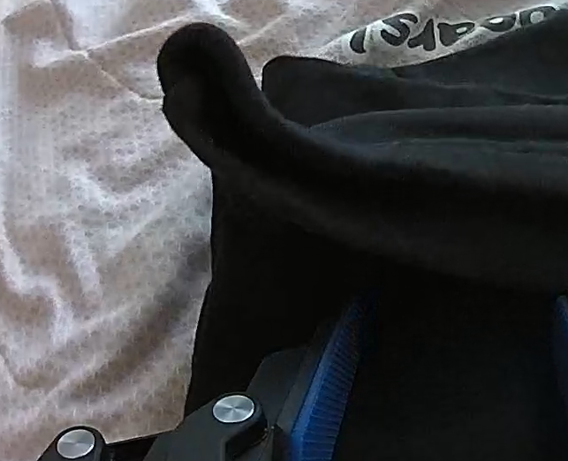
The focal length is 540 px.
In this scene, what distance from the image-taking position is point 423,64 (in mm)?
205

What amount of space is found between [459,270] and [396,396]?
3.5 cm

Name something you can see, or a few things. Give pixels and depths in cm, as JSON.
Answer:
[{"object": "bed sheet", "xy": [56, 108], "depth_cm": 23.3}]

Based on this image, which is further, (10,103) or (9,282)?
(10,103)

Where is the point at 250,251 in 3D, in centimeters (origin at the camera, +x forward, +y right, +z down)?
(13.0, -0.8, 0.5)

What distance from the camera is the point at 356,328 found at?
113mm

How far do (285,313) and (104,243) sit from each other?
90mm

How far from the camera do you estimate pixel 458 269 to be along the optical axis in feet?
0.355

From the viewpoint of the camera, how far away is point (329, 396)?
9.6cm

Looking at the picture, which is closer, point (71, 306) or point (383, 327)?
point (383, 327)

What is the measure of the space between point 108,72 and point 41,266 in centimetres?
9.7

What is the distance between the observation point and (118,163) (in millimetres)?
209

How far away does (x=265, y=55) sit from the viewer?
227mm

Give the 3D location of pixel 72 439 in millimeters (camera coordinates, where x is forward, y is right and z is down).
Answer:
(79, -36, 33)

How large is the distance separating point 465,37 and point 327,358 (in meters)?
0.170

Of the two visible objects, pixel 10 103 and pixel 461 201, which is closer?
pixel 461 201

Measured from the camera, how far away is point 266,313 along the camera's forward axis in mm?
127

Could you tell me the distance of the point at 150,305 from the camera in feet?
0.550
